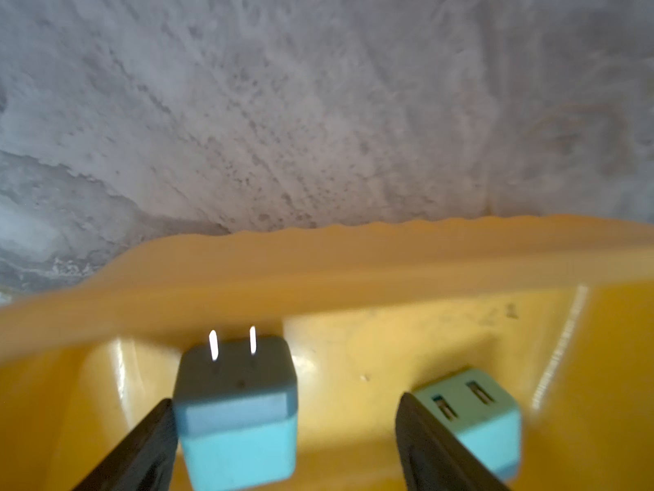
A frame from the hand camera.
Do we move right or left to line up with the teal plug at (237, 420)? left
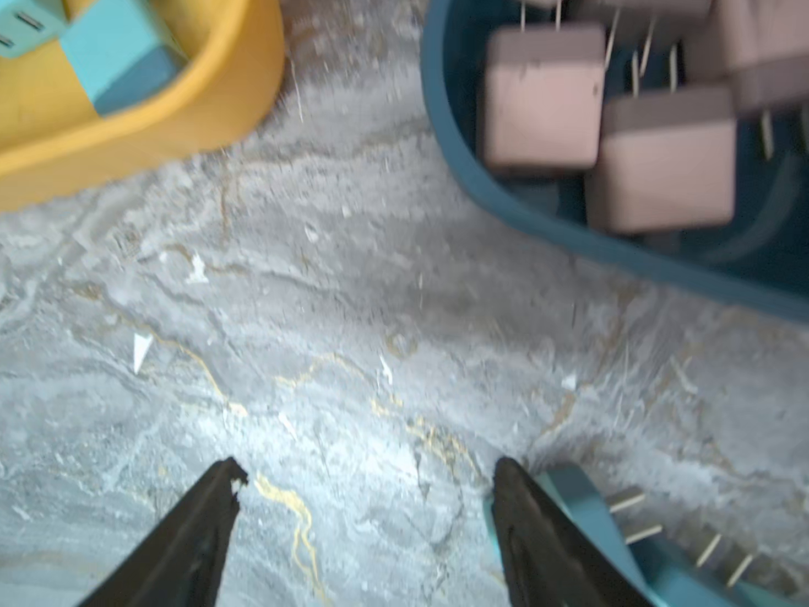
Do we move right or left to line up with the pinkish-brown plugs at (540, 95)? right
